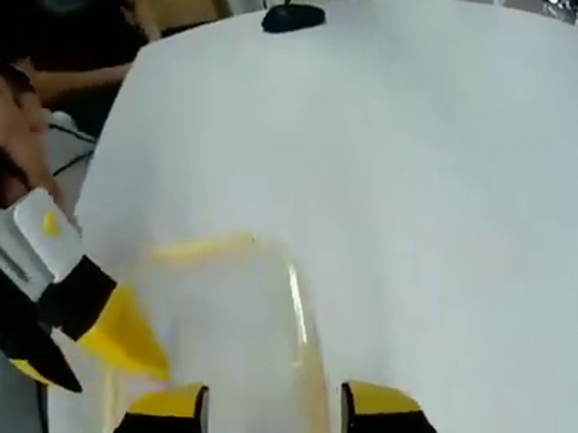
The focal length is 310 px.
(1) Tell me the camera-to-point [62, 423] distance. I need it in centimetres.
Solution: About 17.8 cm.
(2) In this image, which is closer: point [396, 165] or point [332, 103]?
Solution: That would be point [396, 165].
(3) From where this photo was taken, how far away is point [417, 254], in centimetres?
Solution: Looks like 22.1 cm.
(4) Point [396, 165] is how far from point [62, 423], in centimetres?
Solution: Just about 38.4 cm.
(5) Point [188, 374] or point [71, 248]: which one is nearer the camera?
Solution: Looks like point [71, 248].
